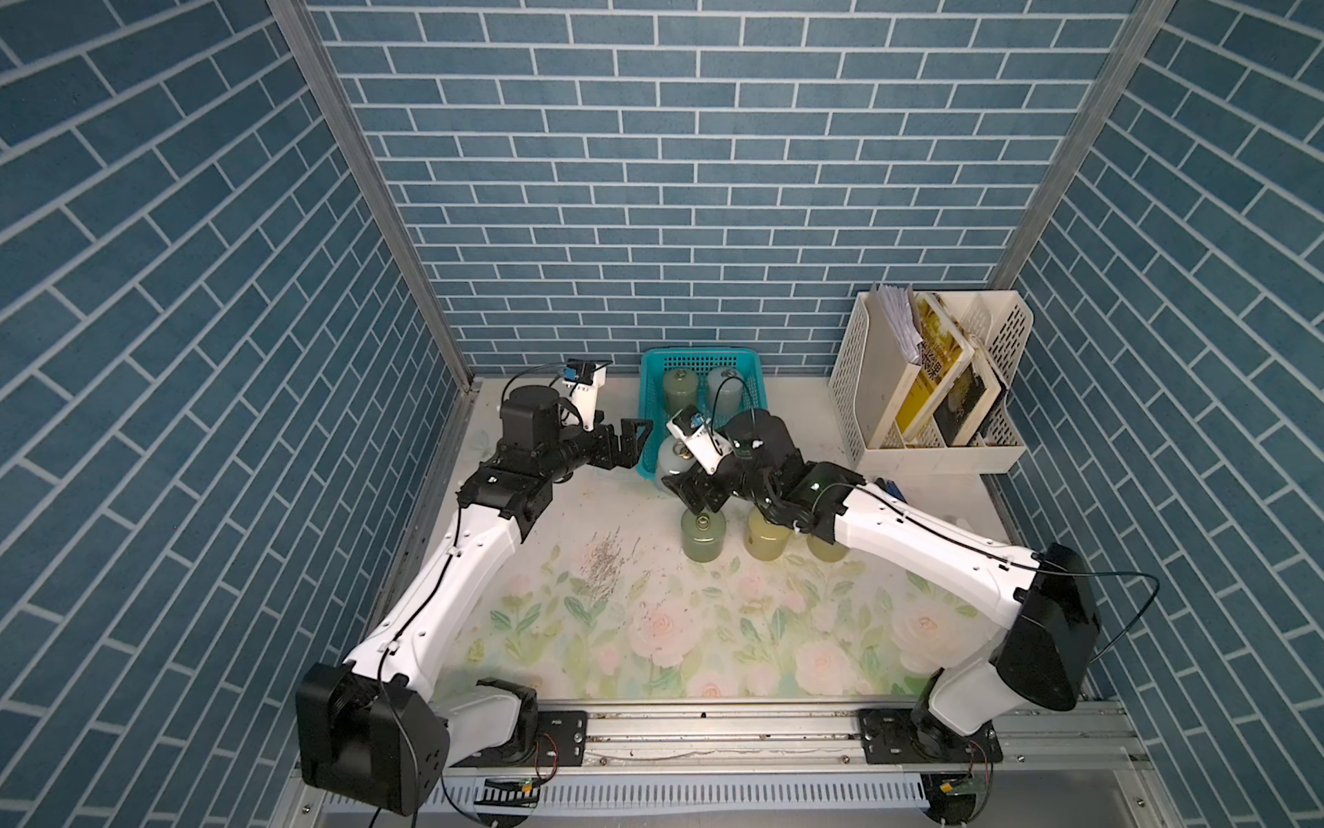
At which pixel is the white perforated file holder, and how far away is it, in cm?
(920, 380), 101.6 cm
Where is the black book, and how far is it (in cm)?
(964, 407), 100.3 cm
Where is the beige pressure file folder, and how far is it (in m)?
(888, 372), 0.844 m
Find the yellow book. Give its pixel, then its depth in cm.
(945, 349), 94.5 cm
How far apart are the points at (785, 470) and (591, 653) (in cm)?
48.7
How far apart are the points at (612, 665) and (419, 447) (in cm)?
61.9
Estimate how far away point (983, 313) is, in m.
1.002
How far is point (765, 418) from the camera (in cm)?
60.4
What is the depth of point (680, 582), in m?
0.917
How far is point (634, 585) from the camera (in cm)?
90.7
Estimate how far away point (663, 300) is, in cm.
110.8
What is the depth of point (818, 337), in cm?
118.6
